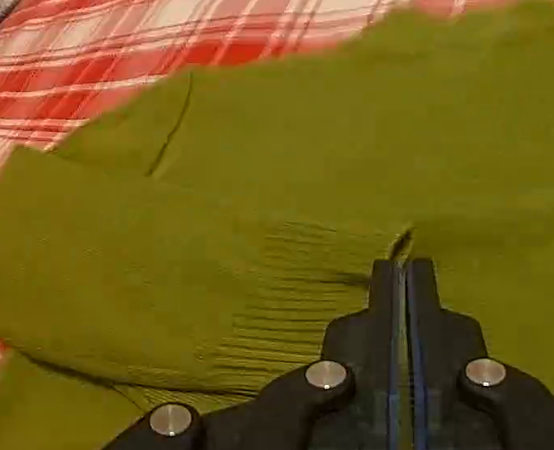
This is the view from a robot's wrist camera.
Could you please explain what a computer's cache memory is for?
It keeps frequently used data close at hand so the processor can reach it more quickly.
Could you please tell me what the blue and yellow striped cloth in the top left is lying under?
The cloth is actually red and white plaid; it's under a green garment.
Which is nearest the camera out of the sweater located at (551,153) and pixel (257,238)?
sweater located at (551,153)
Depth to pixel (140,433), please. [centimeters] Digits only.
7.5
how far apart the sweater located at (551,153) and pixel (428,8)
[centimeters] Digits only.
14.5
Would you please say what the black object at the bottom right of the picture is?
A gripper with two jaws
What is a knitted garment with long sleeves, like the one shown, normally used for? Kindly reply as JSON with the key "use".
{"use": "wearing on the upper body to keep warm"}
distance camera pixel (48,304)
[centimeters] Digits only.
24.0
